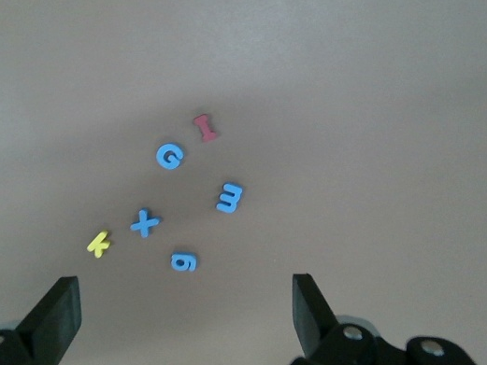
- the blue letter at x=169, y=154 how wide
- About 3.1 centimetres across.
